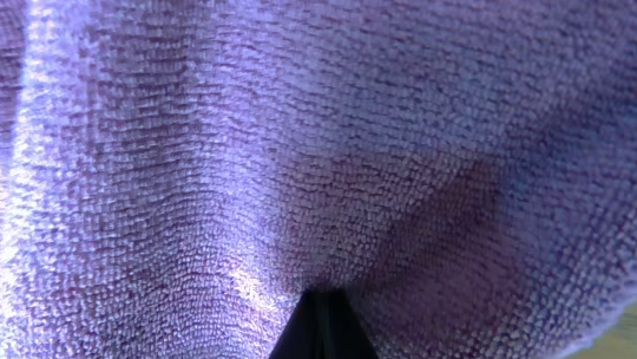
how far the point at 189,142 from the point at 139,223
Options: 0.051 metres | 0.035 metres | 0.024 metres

0.024 metres

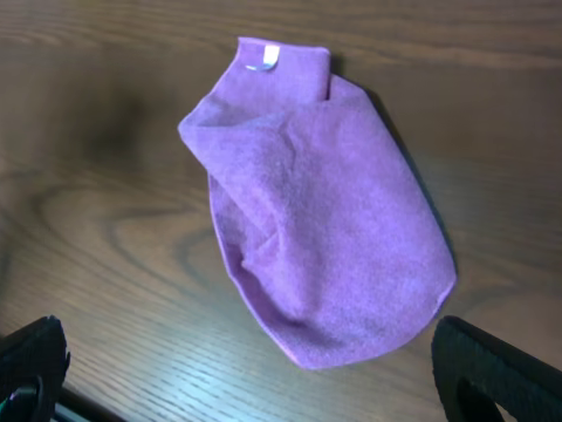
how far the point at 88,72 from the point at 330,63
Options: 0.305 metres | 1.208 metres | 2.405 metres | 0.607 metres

0.305 metres

